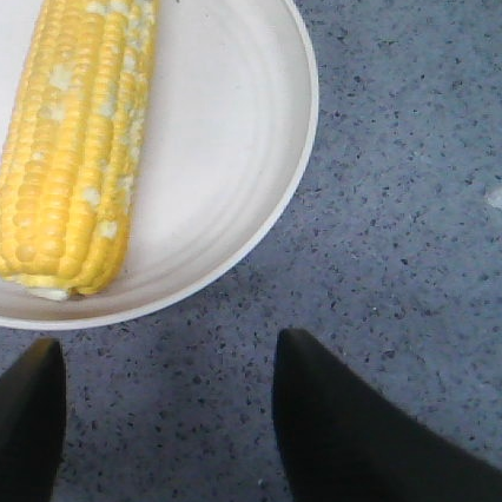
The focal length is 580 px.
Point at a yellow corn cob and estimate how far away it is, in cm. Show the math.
Position in the image: (57, 232)
Edges: (12, 120), (142, 138)
Size in the image = sqrt((142 - 12)^2 + (138 - 120)^2) = 131 px
Physical size ≈ 4.4 cm
Distance from the camera = focal length * physical size / size in the image = 580 * 4.4 / 131 = 19.5 cm
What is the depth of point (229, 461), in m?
0.202
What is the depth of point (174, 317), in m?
0.218
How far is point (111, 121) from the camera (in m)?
0.196
